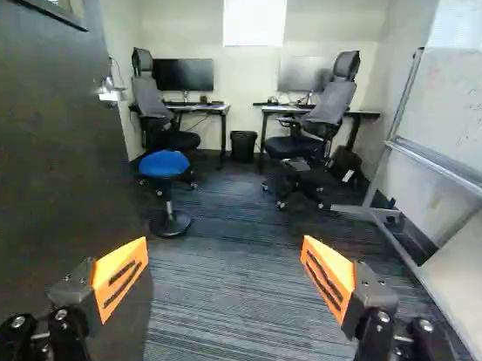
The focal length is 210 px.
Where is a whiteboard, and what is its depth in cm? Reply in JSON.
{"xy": [447, 112], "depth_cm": 102.2}
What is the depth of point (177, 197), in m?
2.065
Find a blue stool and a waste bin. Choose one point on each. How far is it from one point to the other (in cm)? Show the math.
Blue stool: pixel (162, 166), depth ≈ 130.0 cm
Waste bin: pixel (243, 140), depth ≈ 285.5 cm
Gap in the image plane ≈ 89.6 cm
Depth gap = 285.5 − 130.0 = 155.5 cm
Straight-line distance = √(gap in the image plane² + depth gap²) = √(89.6² + 155.5²) = 179.5 cm
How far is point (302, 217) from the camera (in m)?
1.773
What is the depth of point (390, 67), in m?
2.069
